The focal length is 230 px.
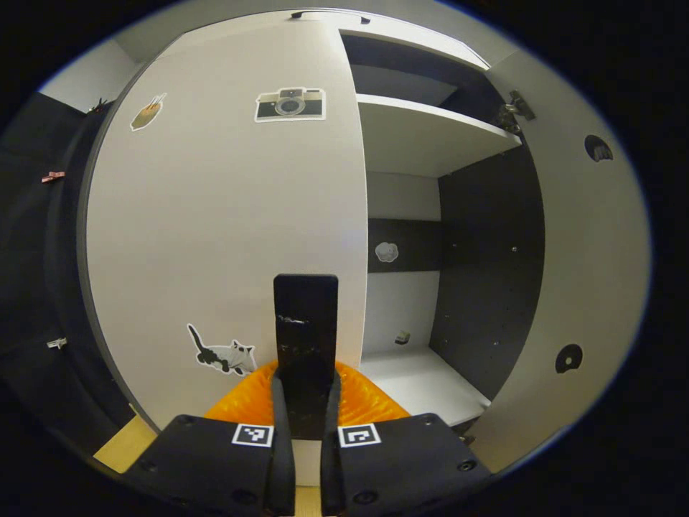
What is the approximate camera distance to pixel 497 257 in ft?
1.020

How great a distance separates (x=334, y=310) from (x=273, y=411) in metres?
0.060

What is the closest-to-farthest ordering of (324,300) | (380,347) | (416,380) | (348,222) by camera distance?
(324,300)
(348,222)
(416,380)
(380,347)

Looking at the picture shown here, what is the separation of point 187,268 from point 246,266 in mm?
43

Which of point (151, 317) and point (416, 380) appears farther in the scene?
point (416, 380)

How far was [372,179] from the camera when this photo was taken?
43.9 cm

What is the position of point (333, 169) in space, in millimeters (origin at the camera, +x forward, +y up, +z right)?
(136, 63, -5)

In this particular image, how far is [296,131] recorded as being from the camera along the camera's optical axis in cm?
13.0

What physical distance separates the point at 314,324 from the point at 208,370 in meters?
0.112

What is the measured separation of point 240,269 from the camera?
0.434 feet

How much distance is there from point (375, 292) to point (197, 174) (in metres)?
0.416

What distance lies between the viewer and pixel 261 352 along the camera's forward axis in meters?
0.139

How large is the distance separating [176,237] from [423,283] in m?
0.468

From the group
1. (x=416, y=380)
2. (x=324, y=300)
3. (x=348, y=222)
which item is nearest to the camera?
(x=324, y=300)

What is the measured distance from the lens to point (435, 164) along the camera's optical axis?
14.49 inches

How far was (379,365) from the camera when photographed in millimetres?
438

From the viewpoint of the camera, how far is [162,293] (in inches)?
4.92

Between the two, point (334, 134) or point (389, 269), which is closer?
point (334, 134)

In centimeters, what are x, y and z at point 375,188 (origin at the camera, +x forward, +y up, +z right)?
(44.3, 15.7, 6.4)

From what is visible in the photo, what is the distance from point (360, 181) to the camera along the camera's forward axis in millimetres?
138

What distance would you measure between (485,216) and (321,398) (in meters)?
0.373

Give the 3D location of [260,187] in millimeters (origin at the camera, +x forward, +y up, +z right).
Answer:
(130, 50, -50)

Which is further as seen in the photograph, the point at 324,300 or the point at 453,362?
the point at 453,362
